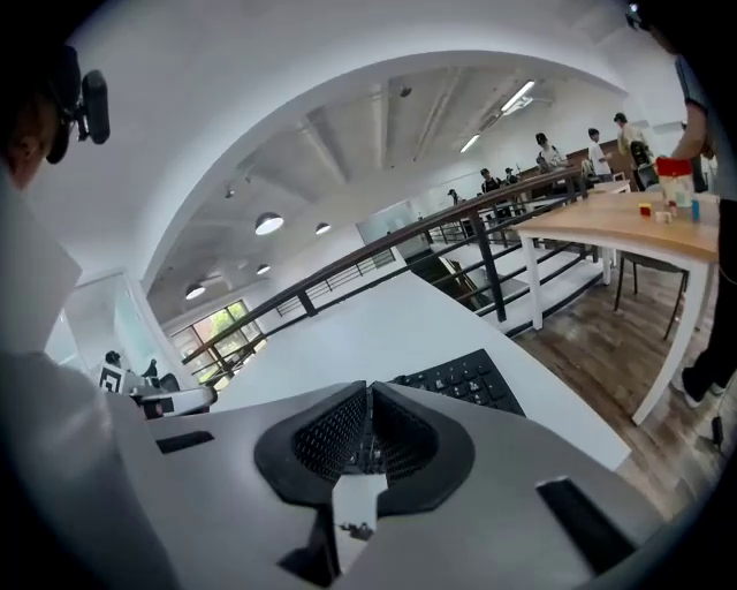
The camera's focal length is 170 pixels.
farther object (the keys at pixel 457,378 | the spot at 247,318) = spot at 247,318
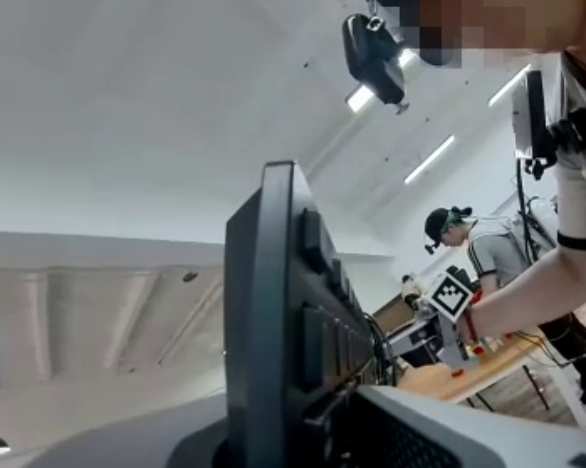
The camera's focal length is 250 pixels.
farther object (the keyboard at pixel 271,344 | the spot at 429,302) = spot at 429,302
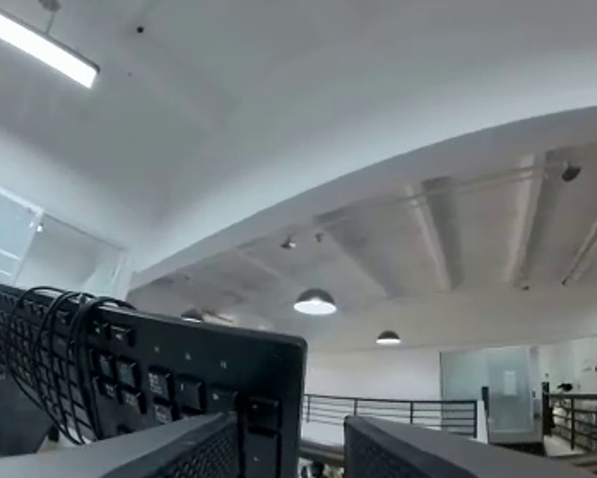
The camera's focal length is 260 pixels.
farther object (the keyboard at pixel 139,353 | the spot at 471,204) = spot at 471,204
